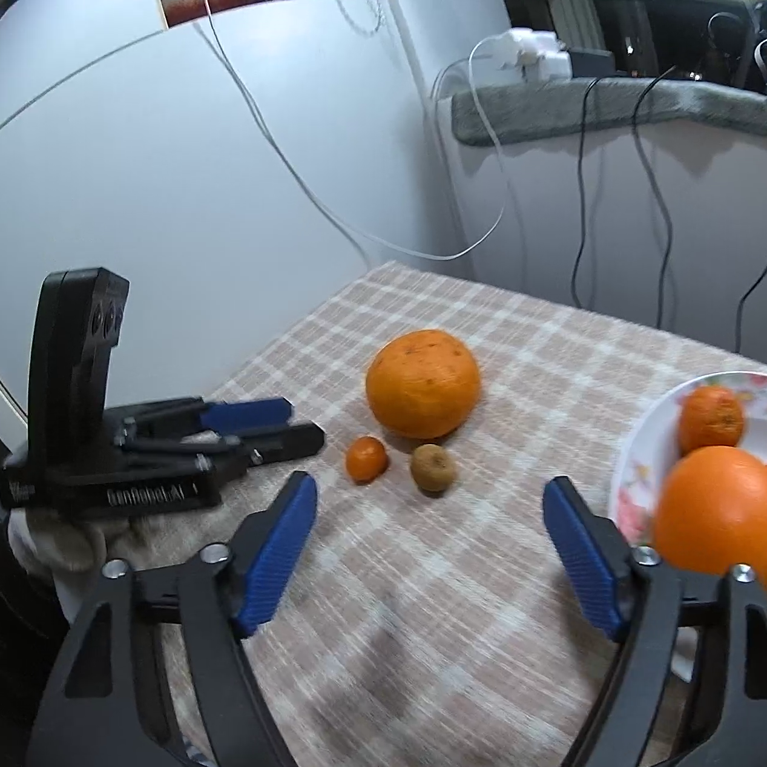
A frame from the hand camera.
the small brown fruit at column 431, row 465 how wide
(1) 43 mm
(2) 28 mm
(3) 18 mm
2

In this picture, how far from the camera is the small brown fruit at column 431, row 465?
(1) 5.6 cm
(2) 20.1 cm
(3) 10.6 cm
2

